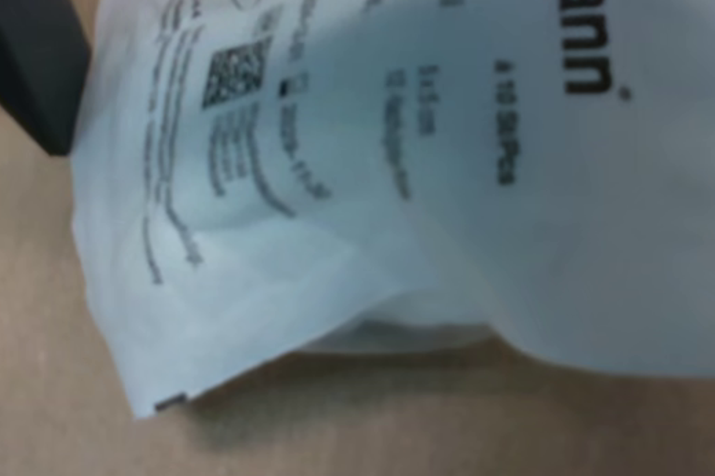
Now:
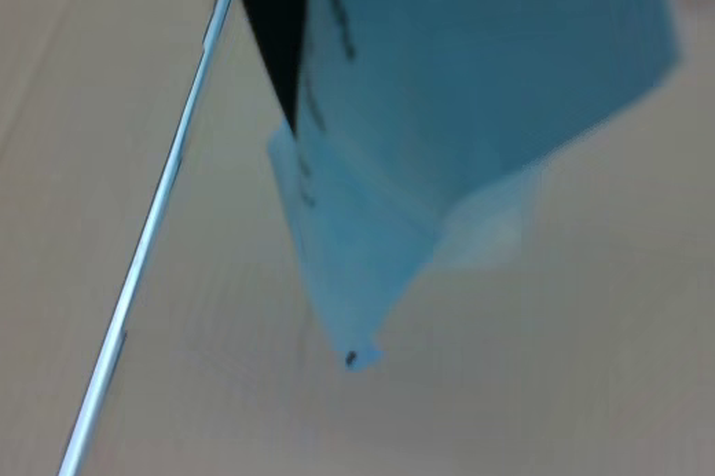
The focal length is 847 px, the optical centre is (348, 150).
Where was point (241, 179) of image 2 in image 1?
out of view
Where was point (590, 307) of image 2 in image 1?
out of view
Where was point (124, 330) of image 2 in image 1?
out of view
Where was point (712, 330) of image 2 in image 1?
out of view
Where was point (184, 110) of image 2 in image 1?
out of view
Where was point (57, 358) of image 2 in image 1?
out of view
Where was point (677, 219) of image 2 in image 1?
out of view
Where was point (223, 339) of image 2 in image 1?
out of view
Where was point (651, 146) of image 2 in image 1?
out of view
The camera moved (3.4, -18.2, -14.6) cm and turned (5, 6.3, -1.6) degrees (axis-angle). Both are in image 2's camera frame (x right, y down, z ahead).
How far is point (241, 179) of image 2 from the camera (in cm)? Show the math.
Same point in image 1: out of view, so can't triangulate
Estimated depth ≈ 38.8 cm
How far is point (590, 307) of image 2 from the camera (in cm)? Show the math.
Same point in image 1: out of view, so can't triangulate
Estimated depth ≈ 36.4 cm
